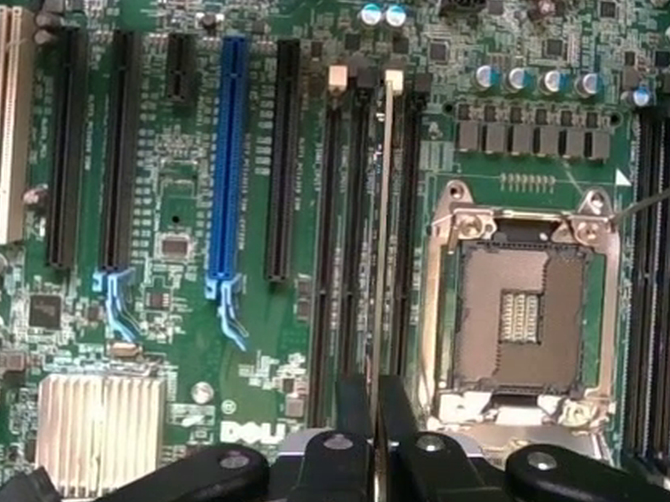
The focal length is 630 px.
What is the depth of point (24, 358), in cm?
23.9
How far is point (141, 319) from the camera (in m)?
0.24
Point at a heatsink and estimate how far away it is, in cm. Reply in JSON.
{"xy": [100, 422], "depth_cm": 23.4}
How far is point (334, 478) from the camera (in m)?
0.10
